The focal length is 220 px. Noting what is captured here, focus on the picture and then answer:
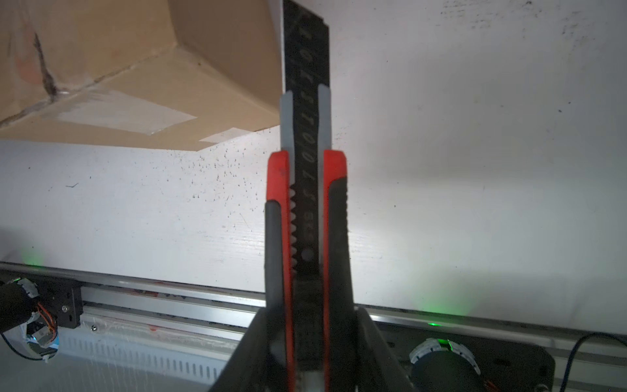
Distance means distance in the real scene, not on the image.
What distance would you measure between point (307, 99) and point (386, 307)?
248 millimetres

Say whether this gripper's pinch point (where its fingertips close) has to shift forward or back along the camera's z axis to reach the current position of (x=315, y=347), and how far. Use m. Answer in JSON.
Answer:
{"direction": "back", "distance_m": 0.022}

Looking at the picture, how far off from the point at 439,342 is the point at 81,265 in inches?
19.65

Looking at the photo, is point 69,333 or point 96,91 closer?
point 96,91

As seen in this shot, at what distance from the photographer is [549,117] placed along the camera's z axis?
0.653 ft

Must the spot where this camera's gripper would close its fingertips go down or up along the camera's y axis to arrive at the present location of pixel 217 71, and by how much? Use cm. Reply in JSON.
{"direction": "up", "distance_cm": 10.9}

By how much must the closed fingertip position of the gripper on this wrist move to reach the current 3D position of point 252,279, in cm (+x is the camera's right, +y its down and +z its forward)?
(-7.5, 5.3, 18.5)

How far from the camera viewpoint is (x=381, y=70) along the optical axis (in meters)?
0.223

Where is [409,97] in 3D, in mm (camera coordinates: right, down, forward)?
(97, -89, 221)

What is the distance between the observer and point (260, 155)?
259 millimetres

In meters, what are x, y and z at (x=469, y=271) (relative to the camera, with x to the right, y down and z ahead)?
(0.162, 0.076, 0.226)

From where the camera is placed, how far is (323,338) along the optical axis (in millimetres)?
72

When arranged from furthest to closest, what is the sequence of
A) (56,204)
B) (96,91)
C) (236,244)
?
(56,204)
(236,244)
(96,91)

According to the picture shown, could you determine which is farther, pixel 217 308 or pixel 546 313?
pixel 217 308

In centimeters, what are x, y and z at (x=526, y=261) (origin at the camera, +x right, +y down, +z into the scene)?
(21.0, 6.3, 21.5)

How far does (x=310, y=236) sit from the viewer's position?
0.076 m

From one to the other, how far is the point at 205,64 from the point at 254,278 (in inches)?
9.27

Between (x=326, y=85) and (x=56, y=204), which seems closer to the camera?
(x=326, y=85)

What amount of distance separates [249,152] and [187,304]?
0.218m

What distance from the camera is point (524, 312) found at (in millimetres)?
220

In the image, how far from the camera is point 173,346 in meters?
0.314

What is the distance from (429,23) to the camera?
210 mm

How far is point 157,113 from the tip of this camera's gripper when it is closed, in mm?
148

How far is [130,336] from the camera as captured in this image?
32.9 centimetres

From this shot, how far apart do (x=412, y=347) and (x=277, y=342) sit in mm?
233

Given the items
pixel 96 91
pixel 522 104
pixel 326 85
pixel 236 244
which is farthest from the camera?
pixel 236 244

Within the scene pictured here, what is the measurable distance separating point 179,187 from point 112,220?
126 millimetres
